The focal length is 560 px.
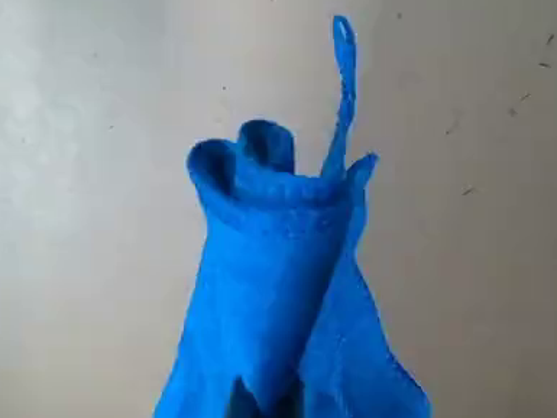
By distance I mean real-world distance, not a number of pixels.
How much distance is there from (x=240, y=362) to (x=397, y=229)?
1.165ft

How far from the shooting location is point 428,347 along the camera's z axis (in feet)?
1.694

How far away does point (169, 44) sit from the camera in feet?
1.560

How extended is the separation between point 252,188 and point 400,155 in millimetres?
342

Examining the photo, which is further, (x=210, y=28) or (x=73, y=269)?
(x=73, y=269)

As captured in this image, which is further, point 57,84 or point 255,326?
point 57,84

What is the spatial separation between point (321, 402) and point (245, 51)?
1.178 feet

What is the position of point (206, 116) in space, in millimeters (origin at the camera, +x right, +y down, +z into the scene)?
(-62, -80, 488)

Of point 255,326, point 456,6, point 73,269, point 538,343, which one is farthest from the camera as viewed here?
point 73,269

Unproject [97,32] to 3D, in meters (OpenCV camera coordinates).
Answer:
(-0.154, -0.151, 0.483)

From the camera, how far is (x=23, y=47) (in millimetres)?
497

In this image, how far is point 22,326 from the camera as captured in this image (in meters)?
0.581

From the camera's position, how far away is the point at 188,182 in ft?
1.669

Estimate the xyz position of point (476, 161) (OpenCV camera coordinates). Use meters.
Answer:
(0.165, -0.040, 0.460)

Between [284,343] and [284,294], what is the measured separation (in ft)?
0.044

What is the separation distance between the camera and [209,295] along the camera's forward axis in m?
0.159

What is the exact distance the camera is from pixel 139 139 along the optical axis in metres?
0.504

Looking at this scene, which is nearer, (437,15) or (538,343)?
(437,15)

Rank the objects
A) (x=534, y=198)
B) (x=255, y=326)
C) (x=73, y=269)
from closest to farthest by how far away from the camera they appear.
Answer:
1. (x=255, y=326)
2. (x=534, y=198)
3. (x=73, y=269)

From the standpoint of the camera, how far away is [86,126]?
50.9 cm

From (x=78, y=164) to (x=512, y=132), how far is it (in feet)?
1.251

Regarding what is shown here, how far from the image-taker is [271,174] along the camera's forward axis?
148 millimetres

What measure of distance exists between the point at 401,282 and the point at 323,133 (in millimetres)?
152
